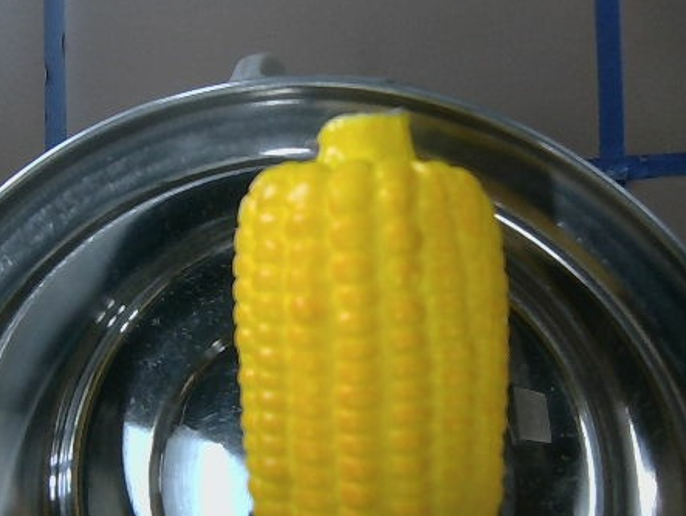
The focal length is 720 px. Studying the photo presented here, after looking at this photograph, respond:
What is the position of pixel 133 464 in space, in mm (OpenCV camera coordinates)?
(-77, 76, 260)

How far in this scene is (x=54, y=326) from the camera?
8.56 inches

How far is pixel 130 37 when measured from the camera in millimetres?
329

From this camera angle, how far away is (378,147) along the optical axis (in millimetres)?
145

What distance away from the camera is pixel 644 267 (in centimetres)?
18.1

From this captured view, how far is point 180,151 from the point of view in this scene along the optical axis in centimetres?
19.5

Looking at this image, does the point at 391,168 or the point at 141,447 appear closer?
the point at 391,168

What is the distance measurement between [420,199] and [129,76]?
0.228 metres

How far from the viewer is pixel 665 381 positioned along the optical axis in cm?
18.8

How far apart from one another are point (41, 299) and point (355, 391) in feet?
0.380

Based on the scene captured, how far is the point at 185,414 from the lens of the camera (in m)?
0.268

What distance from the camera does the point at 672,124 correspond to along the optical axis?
307 mm

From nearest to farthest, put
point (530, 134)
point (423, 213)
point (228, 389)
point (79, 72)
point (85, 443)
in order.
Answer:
point (423, 213)
point (530, 134)
point (85, 443)
point (228, 389)
point (79, 72)

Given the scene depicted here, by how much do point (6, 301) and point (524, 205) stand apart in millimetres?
144

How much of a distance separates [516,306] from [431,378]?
0.337 feet

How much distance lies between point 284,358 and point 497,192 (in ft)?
0.271

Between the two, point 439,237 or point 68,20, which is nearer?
point 439,237

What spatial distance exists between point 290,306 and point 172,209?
0.084 meters

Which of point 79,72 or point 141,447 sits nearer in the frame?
point 141,447

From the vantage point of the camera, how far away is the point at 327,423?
137mm

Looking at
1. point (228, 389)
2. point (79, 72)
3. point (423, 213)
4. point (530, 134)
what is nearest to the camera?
point (423, 213)

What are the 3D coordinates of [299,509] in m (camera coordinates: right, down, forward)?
(-0.009, 0.050, 0.140)

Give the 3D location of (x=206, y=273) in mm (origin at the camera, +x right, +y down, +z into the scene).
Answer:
(-47, 5, 248)
